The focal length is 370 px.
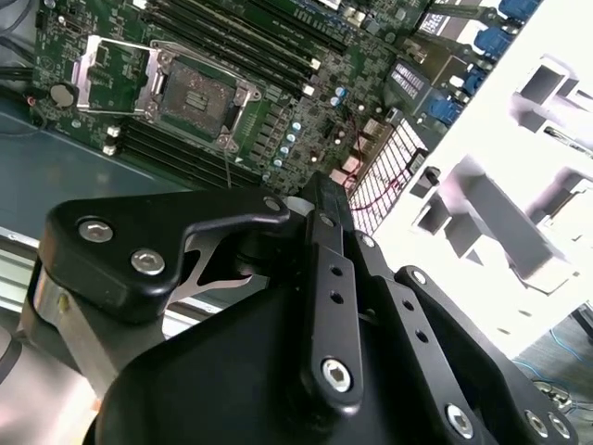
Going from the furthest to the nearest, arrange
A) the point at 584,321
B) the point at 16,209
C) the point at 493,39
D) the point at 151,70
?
1. the point at 584,321
2. the point at 151,70
3. the point at 16,209
4. the point at 493,39

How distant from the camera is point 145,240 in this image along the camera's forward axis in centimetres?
7.8

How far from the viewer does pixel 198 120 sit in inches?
13.51

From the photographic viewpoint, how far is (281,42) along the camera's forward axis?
30.6 centimetres

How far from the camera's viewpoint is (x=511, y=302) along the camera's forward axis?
478 millimetres

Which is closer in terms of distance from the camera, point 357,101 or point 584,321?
point 357,101

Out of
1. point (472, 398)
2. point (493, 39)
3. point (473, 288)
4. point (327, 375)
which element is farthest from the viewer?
point (473, 288)

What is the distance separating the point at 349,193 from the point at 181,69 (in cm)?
18.6

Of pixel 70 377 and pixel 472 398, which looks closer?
pixel 472 398

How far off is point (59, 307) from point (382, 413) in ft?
0.222

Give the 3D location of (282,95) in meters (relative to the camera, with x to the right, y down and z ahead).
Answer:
(-0.011, -0.113, 0.330)

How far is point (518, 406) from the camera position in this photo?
0.077m

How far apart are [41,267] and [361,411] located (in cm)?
7.1

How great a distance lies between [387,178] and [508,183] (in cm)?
19.2

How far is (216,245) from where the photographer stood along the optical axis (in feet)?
0.320

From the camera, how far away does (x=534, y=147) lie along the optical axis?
14.20 inches

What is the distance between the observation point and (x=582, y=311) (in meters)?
1.121

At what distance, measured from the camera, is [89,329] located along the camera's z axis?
0.221 feet

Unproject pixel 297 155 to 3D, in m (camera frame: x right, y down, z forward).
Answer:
(0.003, -0.064, 0.358)

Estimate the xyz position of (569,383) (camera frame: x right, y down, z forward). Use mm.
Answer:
(1403, 832, 1858)

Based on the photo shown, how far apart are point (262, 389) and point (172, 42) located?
0.321 metres
